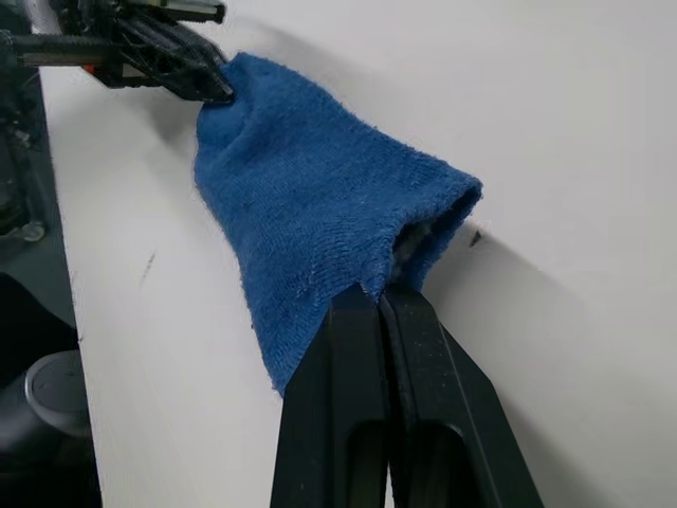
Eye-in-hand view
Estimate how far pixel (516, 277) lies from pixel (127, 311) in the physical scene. Approximately 16.7 centimeters
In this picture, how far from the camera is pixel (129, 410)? Approximately 16.2 centimeters
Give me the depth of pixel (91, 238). Approximately 22.8 centimeters
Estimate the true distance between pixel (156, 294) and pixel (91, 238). Approximately 7.0 centimeters
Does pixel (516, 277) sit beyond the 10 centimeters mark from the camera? Yes
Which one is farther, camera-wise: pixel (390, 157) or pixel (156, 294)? Pixel (156, 294)
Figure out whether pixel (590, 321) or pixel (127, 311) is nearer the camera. Pixel (590, 321)
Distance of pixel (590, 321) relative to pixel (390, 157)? Approximately 8.2 centimeters
